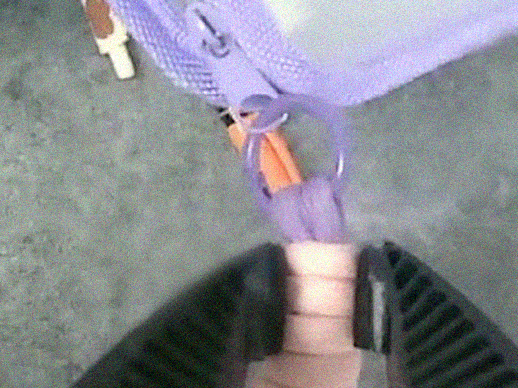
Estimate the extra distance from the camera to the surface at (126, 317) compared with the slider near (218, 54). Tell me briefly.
Around 8.3 cm deeper.

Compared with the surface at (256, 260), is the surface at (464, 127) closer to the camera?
No

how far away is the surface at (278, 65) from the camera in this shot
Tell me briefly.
18.5 cm from the camera.

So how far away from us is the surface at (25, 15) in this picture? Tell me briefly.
It's roughly 26.5 cm from the lens.

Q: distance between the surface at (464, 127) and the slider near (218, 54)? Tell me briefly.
Approximately 13.9 cm.

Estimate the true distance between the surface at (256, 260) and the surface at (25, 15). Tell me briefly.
About 17.7 cm.

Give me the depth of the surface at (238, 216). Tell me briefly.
About 27.4 cm from the camera.

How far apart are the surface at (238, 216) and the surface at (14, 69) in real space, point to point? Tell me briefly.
It comes to 9.1 cm.

